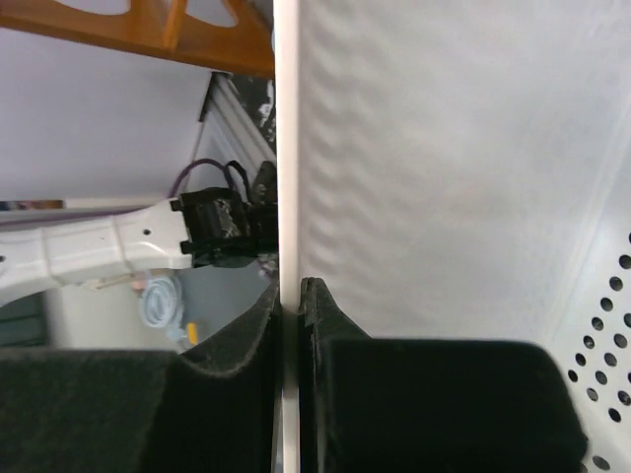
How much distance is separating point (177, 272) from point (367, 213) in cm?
76.8

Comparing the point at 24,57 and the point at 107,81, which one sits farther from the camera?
the point at 107,81

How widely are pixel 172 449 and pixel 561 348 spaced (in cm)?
29.9

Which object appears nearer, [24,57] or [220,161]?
[24,57]

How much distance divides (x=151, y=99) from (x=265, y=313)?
0.618m

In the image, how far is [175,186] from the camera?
0.768 meters

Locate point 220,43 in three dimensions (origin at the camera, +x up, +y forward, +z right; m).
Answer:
(0.210, 0.412, -0.103)

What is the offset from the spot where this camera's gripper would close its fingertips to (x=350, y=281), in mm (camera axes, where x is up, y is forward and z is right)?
(-6, 61, 27)

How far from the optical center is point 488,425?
0.097 ft

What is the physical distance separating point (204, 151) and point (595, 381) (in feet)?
2.095

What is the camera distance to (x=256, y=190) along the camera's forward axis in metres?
0.552

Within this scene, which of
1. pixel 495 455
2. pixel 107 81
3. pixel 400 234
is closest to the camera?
pixel 495 455

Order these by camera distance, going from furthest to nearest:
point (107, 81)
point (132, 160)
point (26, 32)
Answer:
point (132, 160), point (107, 81), point (26, 32)

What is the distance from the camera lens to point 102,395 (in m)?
0.030

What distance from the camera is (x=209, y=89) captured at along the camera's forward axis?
25.43 inches

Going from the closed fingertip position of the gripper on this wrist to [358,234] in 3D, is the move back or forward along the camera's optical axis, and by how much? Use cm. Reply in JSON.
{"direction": "forward", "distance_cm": 5.3}

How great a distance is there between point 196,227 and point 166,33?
0.604 feet

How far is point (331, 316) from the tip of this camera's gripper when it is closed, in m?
0.053

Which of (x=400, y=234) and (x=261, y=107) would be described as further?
(x=261, y=107)

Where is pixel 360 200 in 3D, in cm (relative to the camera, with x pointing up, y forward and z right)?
(2.0, 19.7, 2.2)

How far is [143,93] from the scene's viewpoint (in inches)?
23.52

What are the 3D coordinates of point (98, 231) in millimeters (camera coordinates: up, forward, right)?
(9, 365, -207)

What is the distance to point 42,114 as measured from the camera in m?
0.548

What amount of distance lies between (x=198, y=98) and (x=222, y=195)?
0.315m

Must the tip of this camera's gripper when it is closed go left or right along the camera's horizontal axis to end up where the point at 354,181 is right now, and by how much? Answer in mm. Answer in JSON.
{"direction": "right", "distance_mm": 27}

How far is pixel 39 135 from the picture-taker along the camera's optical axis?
569 millimetres

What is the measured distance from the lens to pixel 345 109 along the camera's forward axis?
0.176 metres
